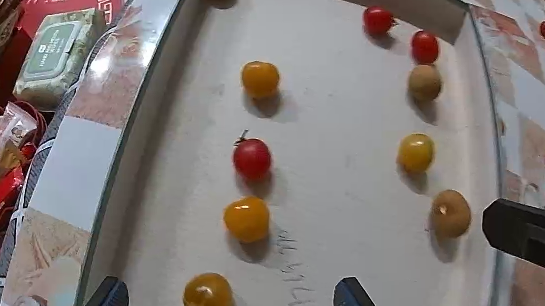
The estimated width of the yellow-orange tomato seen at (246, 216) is 0.8 inches.
